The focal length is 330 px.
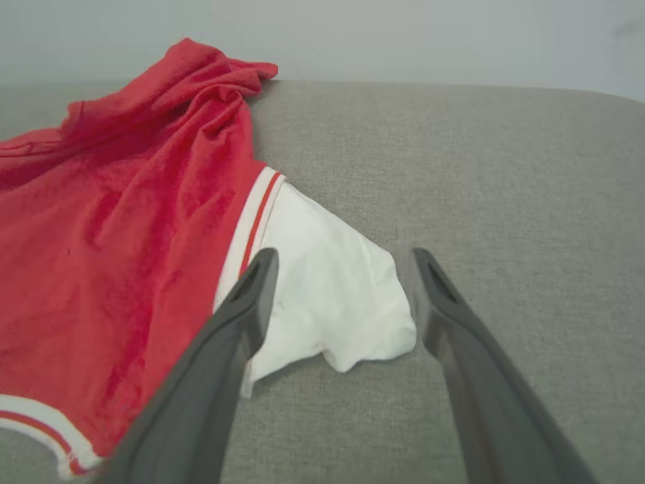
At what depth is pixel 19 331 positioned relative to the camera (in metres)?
0.182

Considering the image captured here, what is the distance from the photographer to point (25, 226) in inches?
8.49

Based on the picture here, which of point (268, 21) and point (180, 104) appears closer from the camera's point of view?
point (180, 104)

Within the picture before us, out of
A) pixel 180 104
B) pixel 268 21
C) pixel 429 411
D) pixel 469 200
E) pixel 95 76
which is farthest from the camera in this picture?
pixel 95 76

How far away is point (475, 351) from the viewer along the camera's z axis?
0.071 m

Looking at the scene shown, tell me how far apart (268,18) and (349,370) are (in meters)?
0.505

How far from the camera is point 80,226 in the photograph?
0.214 m

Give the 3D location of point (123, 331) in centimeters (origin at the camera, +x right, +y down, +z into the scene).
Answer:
(-10.6, 4.8, 17.9)

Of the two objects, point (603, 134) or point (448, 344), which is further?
point (603, 134)

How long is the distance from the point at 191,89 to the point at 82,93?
20.1 cm

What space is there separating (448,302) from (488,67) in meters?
0.535

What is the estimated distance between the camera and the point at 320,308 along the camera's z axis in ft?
0.561

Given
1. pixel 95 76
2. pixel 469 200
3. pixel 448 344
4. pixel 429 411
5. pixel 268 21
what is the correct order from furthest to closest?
1. pixel 95 76
2. pixel 268 21
3. pixel 469 200
4. pixel 429 411
5. pixel 448 344

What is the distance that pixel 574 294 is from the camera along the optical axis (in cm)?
18.5

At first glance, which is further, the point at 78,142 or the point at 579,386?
the point at 78,142

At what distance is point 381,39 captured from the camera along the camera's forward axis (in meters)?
0.474

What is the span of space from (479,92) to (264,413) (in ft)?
1.210

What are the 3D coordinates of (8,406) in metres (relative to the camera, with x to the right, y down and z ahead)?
(-0.159, 0.083, 0.165)

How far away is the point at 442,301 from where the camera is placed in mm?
84

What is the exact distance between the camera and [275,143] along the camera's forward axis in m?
0.284

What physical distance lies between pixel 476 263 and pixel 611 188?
14.7cm

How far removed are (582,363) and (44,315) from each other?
0.968ft

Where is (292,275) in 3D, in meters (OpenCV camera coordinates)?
(-0.016, 0.018, 0.179)
